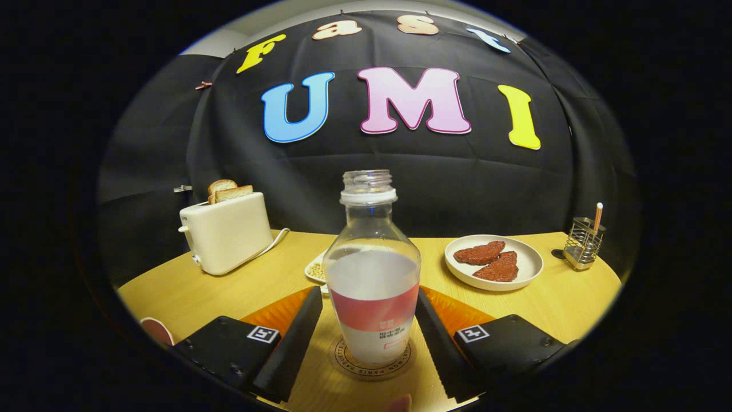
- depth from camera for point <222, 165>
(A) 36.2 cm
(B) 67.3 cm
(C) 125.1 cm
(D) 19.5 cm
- B
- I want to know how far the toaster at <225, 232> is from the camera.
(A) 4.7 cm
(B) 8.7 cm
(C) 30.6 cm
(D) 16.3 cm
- C
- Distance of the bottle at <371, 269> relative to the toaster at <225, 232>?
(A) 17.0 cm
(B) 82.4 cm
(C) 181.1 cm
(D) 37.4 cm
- D
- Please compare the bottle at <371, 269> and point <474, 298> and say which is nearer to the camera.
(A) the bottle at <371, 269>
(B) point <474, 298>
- A
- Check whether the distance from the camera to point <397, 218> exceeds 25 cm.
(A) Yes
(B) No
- A
